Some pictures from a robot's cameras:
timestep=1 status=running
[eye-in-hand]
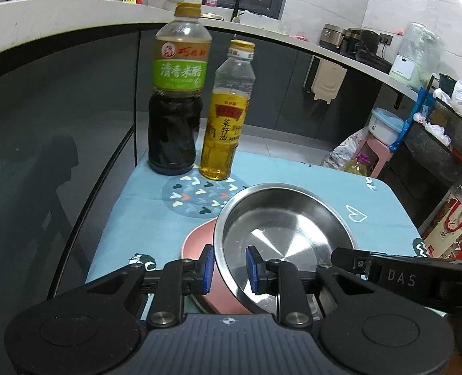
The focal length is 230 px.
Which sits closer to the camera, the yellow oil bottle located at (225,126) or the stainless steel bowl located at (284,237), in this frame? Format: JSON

{"answer": "stainless steel bowl"}

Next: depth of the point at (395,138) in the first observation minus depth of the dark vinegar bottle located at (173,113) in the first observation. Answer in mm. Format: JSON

{"answer_mm": 639}

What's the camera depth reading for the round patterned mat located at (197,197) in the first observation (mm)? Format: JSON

{"answer_mm": 331}

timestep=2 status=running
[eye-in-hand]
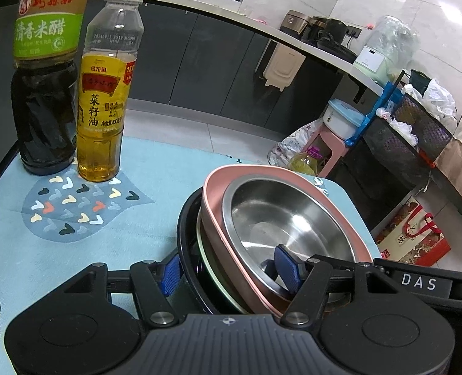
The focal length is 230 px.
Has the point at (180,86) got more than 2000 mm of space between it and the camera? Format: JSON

{"answer": false}

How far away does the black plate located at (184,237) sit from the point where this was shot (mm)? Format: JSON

{"answer_mm": 131}

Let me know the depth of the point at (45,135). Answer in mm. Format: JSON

{"answer_mm": 177}

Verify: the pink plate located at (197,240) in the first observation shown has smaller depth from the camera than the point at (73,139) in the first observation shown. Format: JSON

{"answer": true}

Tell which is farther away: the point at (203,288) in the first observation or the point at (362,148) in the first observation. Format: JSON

{"answer": "point at (362,148) in the first observation"}

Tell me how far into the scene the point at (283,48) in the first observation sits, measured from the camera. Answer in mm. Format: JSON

{"answer_mm": 1187}

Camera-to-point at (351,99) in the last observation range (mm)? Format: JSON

{"answer_mm": 1285}

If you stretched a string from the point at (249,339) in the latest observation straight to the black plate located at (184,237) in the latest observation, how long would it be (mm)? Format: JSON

{"answer_mm": 88}

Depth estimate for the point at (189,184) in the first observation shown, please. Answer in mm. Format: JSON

{"answer_mm": 348}

